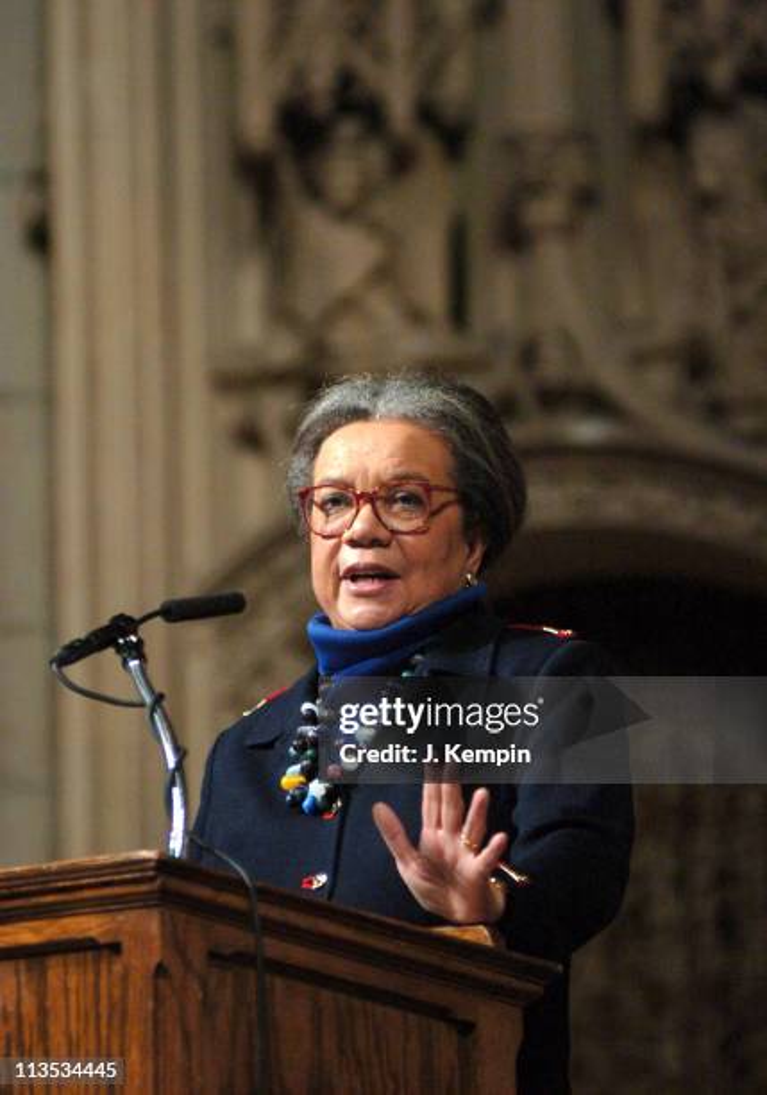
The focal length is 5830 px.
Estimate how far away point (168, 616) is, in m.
6.793
